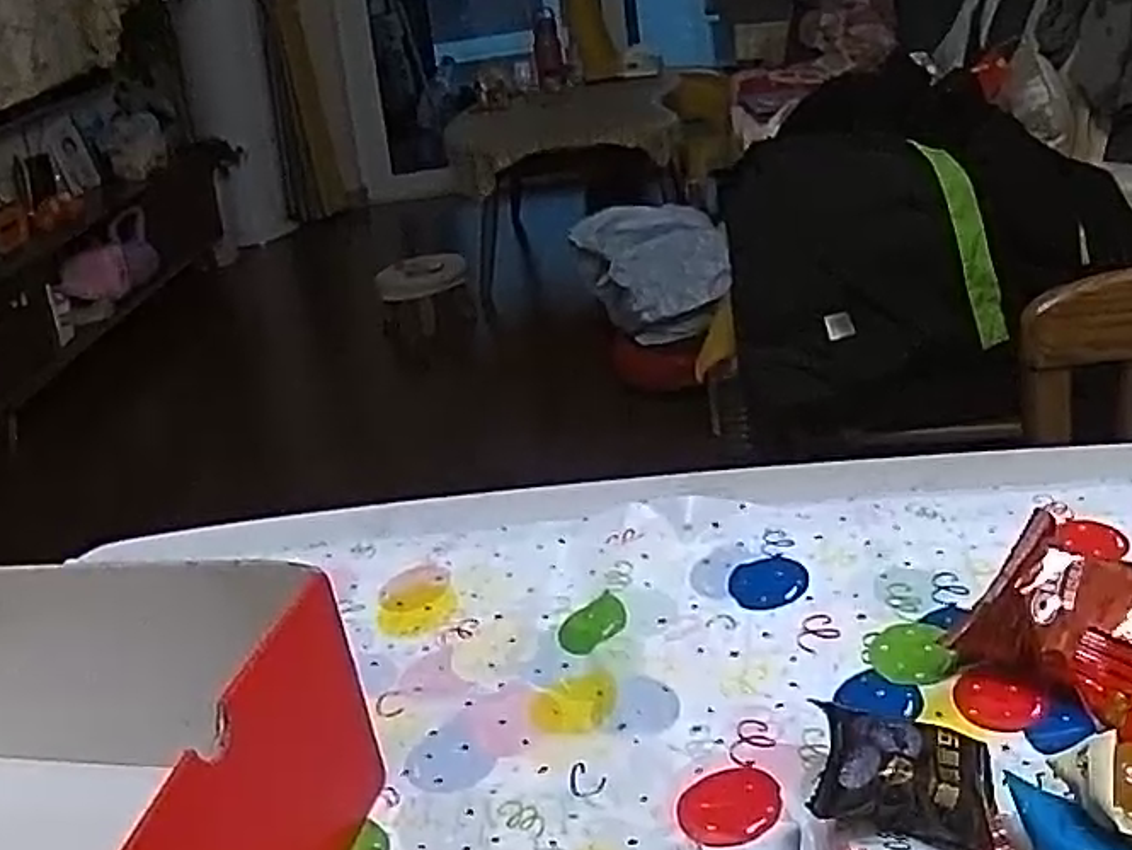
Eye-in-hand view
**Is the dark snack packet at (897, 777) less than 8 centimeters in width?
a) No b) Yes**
b

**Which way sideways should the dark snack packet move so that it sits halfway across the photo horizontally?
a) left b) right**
a

